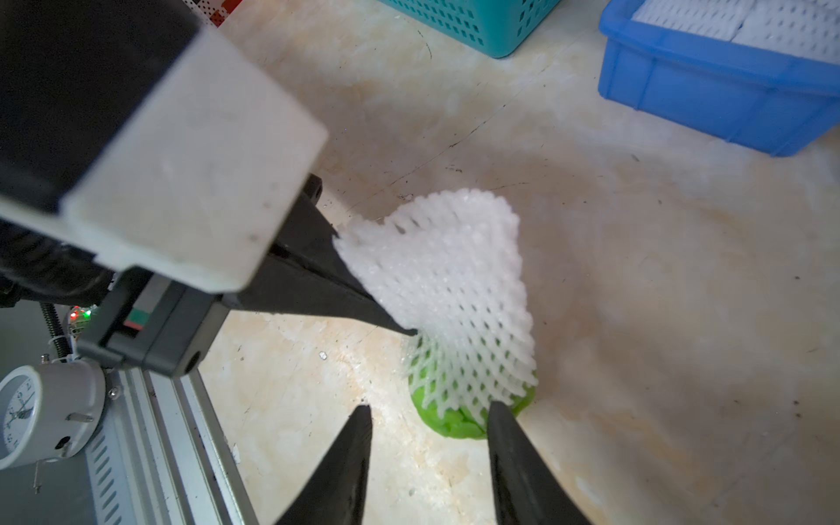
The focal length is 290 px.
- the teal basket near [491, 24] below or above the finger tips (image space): above
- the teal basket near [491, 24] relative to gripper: 5 centimetres to the right / 14 centimetres up / 22 centimetres forward
